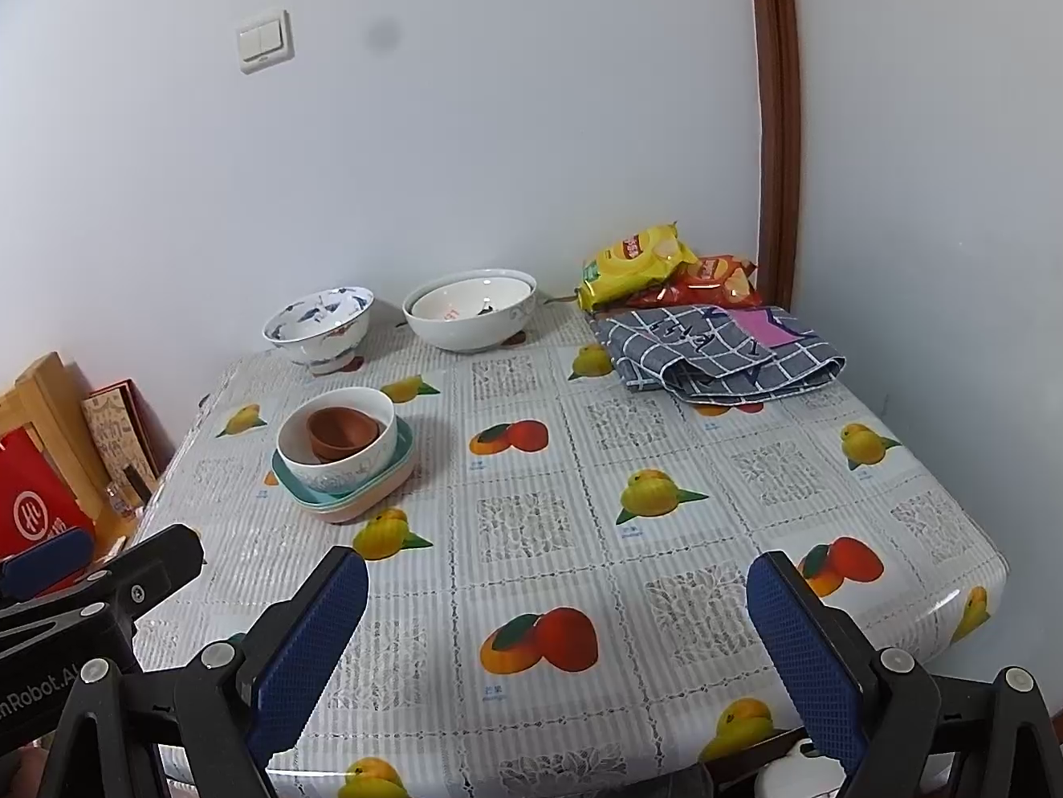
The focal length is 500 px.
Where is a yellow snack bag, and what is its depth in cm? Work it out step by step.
Position in the image: (644, 259)
Edge pixels: (578, 290), (681, 242)
Apparent size = sqrt((681 - 578)^2 + (290 - 242)^2) = 114 px
True size: about 16.5 cm
Depth = focal length * true size / apparent size = 500 * 16.5 / 114 = 72.4 cm
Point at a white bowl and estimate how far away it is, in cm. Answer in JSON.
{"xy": [331, 477], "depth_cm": 39.8}
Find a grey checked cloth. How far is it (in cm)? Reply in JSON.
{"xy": [738, 368], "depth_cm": 53.6}
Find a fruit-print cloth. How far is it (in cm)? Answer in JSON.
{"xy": [501, 535], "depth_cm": 40.8}
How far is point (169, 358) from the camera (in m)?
0.72
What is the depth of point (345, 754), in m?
0.25
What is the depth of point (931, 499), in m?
0.38
